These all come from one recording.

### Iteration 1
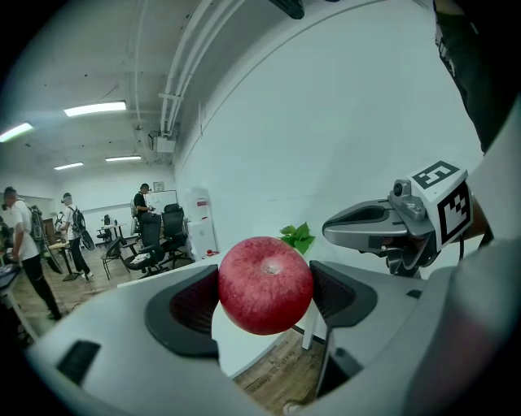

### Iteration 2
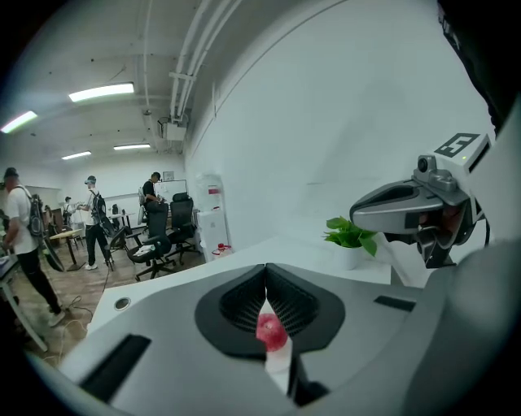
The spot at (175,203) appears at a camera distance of 207.4 cm.
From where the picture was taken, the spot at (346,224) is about 38.4 cm away.
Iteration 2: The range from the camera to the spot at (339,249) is 35.9 cm.
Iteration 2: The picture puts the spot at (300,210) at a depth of 63.7 cm.
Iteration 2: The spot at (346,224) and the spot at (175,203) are 258.0 cm apart.
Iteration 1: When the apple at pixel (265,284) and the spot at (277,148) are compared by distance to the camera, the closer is the apple at pixel (265,284).
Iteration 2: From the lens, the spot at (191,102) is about 215.4 cm away.
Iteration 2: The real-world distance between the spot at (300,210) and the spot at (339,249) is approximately 30.8 cm.
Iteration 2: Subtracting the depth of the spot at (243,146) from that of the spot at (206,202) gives 45.2 cm.
